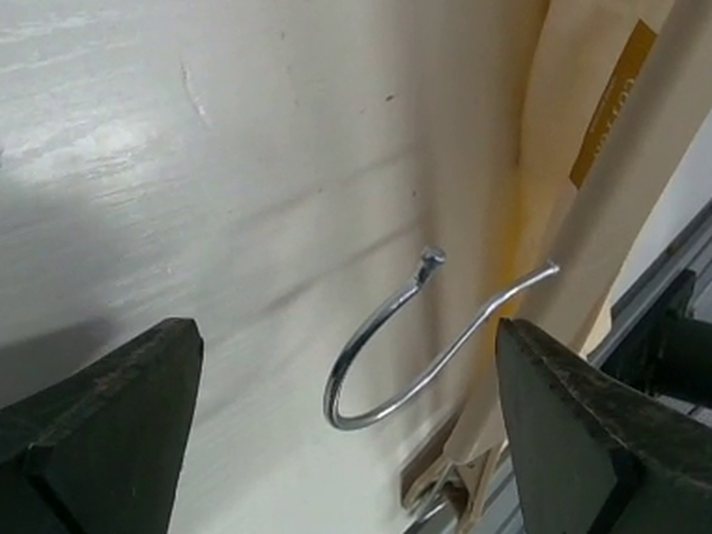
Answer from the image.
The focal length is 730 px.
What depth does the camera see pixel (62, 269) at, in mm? 139
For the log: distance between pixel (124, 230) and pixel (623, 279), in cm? 40
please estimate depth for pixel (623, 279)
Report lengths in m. 0.48
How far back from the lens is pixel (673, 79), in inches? 6
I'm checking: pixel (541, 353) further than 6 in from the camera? No.
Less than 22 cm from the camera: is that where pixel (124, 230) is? Yes.
